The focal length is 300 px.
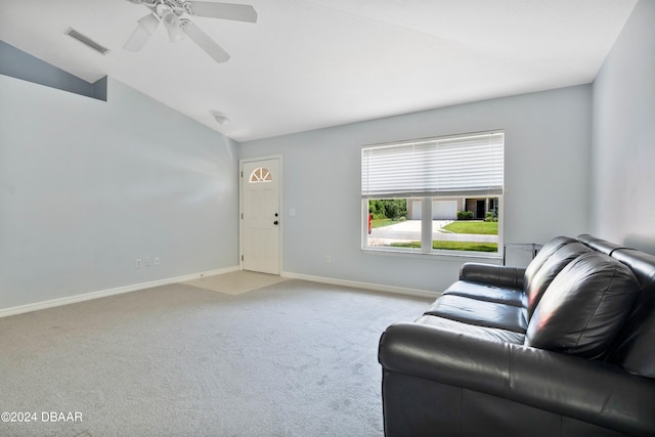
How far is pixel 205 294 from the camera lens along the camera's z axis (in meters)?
3.93

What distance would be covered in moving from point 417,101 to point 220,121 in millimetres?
2927

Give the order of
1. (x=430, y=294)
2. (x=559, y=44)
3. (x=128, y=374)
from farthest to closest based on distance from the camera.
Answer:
(x=430, y=294)
(x=559, y=44)
(x=128, y=374)

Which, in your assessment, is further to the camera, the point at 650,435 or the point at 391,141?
the point at 391,141

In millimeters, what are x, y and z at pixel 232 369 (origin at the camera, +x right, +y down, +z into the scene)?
(-637, 1019, 2051)

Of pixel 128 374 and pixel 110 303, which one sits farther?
pixel 110 303

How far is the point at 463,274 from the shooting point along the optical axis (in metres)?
2.67

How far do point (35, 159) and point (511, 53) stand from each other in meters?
4.84

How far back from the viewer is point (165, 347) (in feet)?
7.82

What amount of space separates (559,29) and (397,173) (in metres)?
2.13

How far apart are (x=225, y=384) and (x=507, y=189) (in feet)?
10.8

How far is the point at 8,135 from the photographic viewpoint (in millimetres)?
3152

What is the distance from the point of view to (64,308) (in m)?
3.35

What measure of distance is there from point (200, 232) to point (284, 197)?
4.82ft

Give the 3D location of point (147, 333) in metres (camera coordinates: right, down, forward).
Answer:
(-1.57, 1.00, 2.66)

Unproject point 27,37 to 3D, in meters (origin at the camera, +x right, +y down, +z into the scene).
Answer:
(-3.26, -1.96, 3.31)

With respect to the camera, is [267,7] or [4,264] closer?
[267,7]

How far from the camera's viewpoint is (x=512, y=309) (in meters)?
1.93

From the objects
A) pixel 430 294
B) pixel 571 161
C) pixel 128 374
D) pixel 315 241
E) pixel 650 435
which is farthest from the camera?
pixel 315 241

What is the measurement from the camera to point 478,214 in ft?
11.9

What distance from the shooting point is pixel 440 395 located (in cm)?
113

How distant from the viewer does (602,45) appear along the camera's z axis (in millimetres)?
2344

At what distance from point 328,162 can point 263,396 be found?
3.40 m
